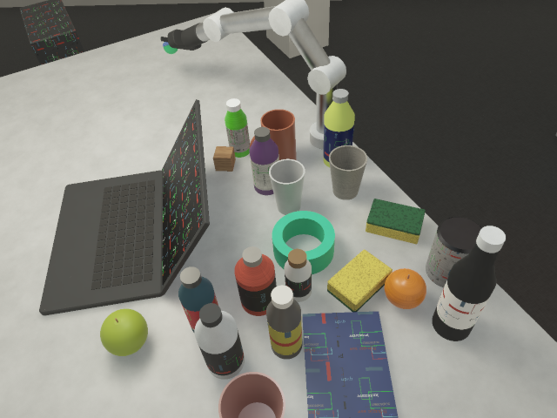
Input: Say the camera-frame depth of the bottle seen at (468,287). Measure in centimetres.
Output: From the viewpoint of this photo, the bottle seen at (468,287) is 63.4 cm away.
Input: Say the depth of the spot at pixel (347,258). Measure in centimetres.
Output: From the viewpoint of this photo, the spot at pixel (347,258) is 85.4 cm away.
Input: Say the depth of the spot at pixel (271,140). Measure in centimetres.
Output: From the viewpoint of this photo, the spot at pixel (271,140) is 89.6 cm away.
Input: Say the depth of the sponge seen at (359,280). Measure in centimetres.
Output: From the viewpoint of this photo, the sponge seen at (359,280) is 78.5 cm away.
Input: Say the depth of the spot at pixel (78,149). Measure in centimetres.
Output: From the viewpoint of this photo, the spot at pixel (78,149) is 111.0 cm away.
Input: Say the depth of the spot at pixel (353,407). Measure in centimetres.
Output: From the viewpoint of this photo, the spot at pixel (353,407) is 66.8 cm away.
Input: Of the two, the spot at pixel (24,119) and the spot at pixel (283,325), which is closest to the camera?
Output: Of the spot at pixel (24,119) and the spot at pixel (283,325), the lower depth value goes to the spot at pixel (283,325).
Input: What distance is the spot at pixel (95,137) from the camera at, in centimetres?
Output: From the viewpoint of this photo, the spot at pixel (95,137) is 113.8 cm away.
